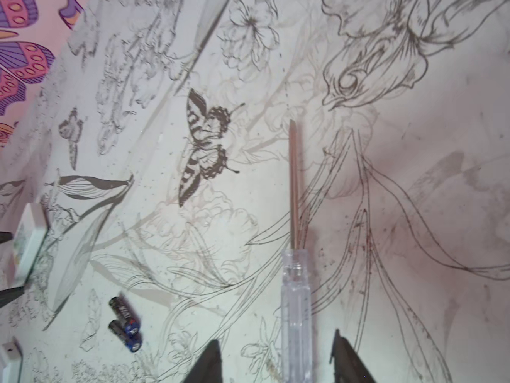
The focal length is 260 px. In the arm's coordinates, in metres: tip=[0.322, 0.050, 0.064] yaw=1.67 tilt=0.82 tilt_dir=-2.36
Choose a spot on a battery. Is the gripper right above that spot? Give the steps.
Battery: pixel (132, 342)
Spot straight below the gripper: (331, 319)
Offset right in the picture ≈ -0.179 m
Offset up in the picture ≈ -0.039 m
Picture right, in the arm's axes = (cos(yaw), sin(yaw)) = (cos(1.67), sin(1.67)) = (-0.099, 0.995)
Picture up, in the arm's axes = (-sin(yaw), cos(yaw)) = (-0.995, -0.099)
Move = offset right × picture right + offset up × picture up = -0.179 × (-0.099, 0.995) + (-0.039) × (-0.995, -0.099) = (0.057, -0.174) m
Goal = tip + move = (0.322, 0.050) + (0.057, -0.174) = (0.379, -0.124) m
Length of the move = √(0.057² + (-0.174)²) = 0.183 m
Lined up (within 0.02 m)? 0.183 ≥ 0.02, so no
